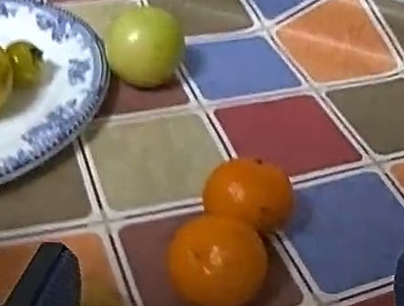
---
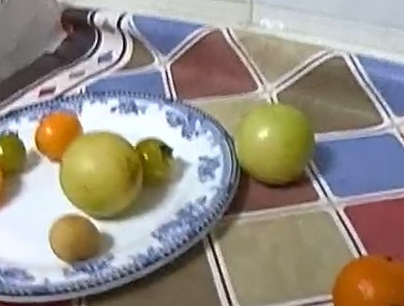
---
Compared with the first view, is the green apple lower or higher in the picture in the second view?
lower
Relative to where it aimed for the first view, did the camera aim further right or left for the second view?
left
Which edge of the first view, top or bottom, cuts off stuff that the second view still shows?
top
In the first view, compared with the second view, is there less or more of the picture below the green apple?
more
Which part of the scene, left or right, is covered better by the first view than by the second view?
right
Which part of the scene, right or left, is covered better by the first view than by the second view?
right
